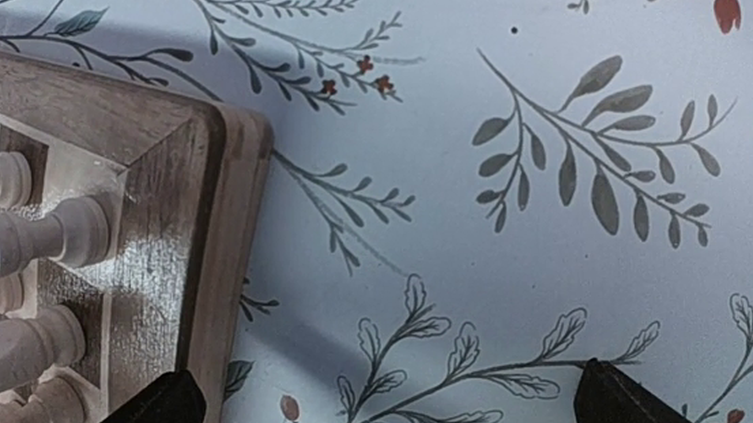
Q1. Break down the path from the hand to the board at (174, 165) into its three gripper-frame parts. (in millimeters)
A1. In gripper coordinates, the offset from the fingertips to the board is 45 millimetres to the left, 47 millimetres up and 21 millimetres forward.

